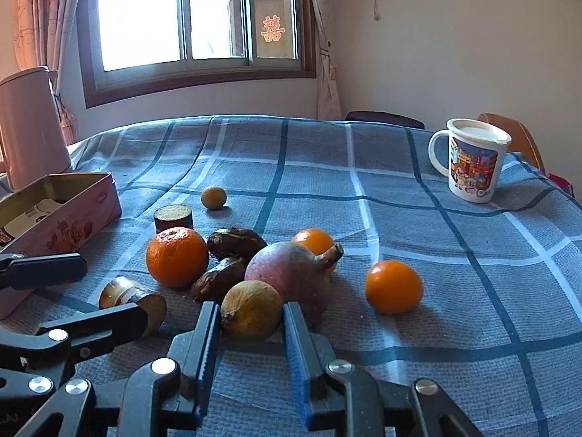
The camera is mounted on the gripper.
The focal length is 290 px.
If the pink kettle were shoved to the left across the picture, would it head toward the edge or the middle? The edge
If the robot turns its camera a little to the right, does the pink kettle move toward the middle of the view? No
Which of the small brownish fruit located at [251, 307] or the pink kettle could the wrist camera touch with a longer straight move? The pink kettle
If a sensor reports each object's distance from the lens in meters, which reading would be higher, the small brownish fruit located at [251, 307] or the pink kettle? The pink kettle
